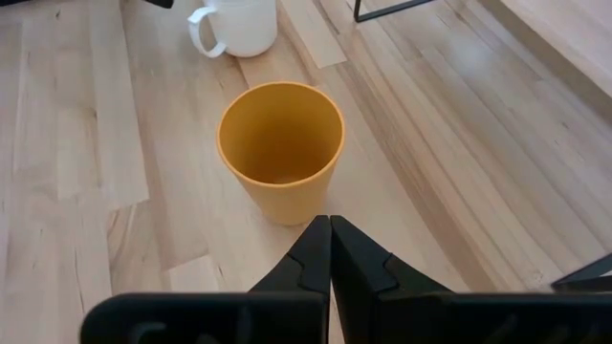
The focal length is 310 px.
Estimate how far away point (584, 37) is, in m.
0.419
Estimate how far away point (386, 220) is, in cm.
30.7
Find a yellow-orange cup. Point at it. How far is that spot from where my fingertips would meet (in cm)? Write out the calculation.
Where the fingertips would meet: at (333, 228), depth ≈ 10.9 cm
Yellow-orange cup: at (279, 147), depth ≈ 27.4 cm
Ahead = object depth - fingertip depth = 27.4 - 10.9 = 16.5 cm
Right of the fingertips ≈ -3.1 cm
Down from the fingertips ≈ -4.3 cm
Distance = sqrt(ahead^2 + right^2 + down^2) = sqrt(16.5^2 + (-3.1)^2 + (-4.3)^2) = 17.3 cm
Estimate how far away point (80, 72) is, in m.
0.406
